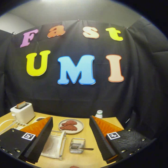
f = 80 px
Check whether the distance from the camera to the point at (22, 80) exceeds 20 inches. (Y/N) Y.
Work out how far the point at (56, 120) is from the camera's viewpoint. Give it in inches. Around 22.7 inches.
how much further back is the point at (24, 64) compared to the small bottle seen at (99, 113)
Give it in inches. Around 6.7 inches.
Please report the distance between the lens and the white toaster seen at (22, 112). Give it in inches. Around 16.2 inches.
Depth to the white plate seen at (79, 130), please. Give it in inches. Around 18.3 inches.
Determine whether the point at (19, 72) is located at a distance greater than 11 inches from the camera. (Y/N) Y.
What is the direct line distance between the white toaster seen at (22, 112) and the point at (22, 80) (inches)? Around 17.1 inches.
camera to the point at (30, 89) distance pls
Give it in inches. Around 26.0 inches.
